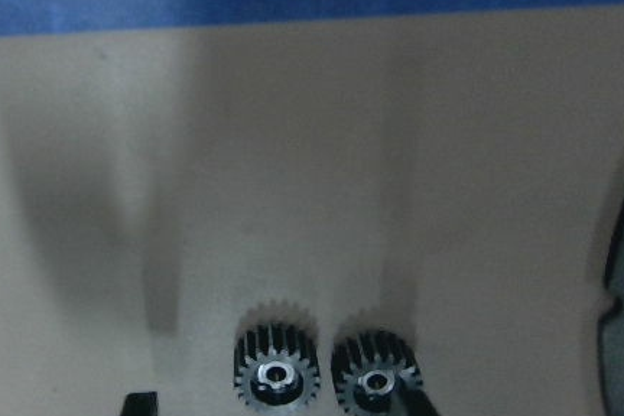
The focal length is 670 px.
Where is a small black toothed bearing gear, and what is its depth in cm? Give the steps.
Pixel: (278, 374)
Opposite edges: (277, 322), (277, 415)
Apparent span = 415 − 322 = 93 px
True span ≈ 2.3 cm
Depth = focal length × true span / apparent span = 670 × 2.3 / 93 = 16.6 cm
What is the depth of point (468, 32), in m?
0.144
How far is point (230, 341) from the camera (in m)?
0.174
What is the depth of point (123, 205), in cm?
16.0
